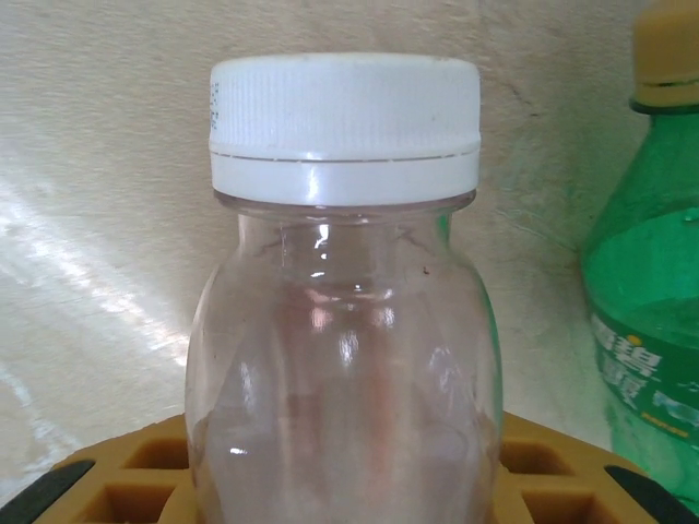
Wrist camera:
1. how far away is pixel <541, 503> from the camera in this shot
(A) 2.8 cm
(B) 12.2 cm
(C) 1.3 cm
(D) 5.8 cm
D
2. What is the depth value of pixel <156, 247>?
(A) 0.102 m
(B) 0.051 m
A
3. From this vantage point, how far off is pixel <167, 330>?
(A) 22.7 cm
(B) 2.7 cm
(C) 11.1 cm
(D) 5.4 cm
C
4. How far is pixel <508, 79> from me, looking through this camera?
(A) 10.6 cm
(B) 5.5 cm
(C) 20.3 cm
A
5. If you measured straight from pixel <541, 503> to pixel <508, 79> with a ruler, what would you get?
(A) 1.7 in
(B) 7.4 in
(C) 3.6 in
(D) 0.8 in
C
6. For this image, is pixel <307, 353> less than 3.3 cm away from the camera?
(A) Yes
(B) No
B
